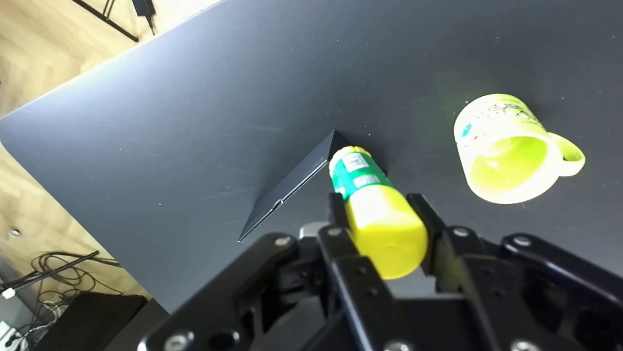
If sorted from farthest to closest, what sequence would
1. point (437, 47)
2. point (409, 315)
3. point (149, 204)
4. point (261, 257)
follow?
point (149, 204) > point (437, 47) > point (261, 257) > point (409, 315)

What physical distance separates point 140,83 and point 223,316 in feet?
1.578

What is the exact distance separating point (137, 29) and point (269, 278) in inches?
57.67

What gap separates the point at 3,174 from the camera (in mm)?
2158

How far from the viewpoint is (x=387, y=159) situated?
19.08 inches

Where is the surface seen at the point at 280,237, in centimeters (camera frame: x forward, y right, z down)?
(12.0, -1.1, 2.0)

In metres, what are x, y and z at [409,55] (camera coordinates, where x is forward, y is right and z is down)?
(0.402, 0.108, -0.137)

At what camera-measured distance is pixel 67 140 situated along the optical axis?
1.880 ft

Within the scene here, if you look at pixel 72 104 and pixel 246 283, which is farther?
pixel 72 104

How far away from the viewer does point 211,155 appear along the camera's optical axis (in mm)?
538

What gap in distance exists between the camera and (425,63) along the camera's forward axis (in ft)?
1.325

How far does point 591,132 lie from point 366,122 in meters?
0.262

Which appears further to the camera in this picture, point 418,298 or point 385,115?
point 385,115

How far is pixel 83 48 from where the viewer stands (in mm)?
1423

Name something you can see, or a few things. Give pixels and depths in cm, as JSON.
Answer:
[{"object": "glue", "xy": [377, 210], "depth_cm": 14.4}, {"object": "mug", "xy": [497, 129], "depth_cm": 35.0}]

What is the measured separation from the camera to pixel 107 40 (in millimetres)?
1380

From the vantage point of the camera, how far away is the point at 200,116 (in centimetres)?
50.0

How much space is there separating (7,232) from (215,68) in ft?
9.683
